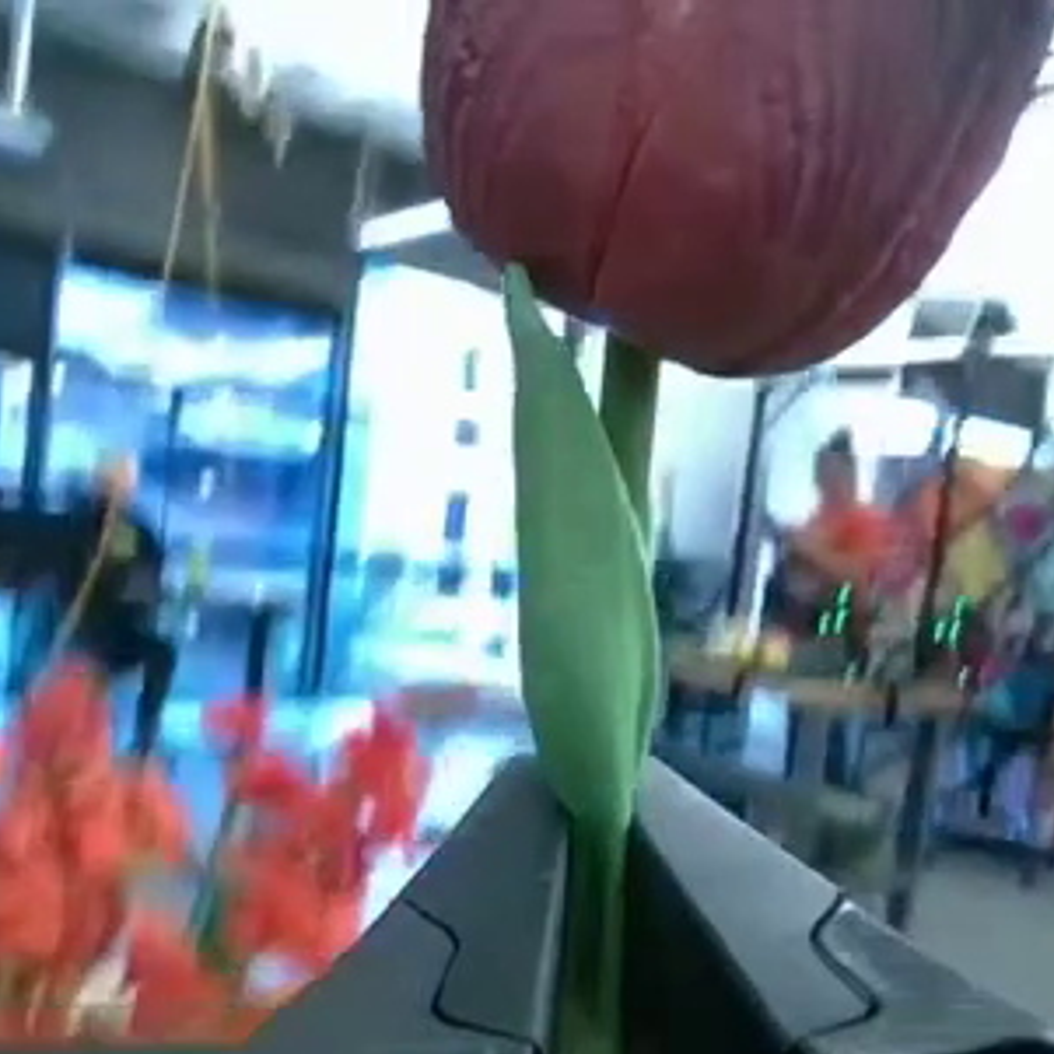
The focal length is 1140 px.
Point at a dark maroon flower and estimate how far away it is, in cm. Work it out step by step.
Position in the image: (730, 141)
Endpoints: (439, 189), (982, 189)
Apparent span = 982 − 439 = 543 px
Physical span ≈ 4.7 cm
Depth = focal length × physical span / apparent span = 1140 × 4.7 / 543 = 9.9 cm
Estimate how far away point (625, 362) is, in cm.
10.6
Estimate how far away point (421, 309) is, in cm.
527.3
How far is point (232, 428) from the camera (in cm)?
480.2
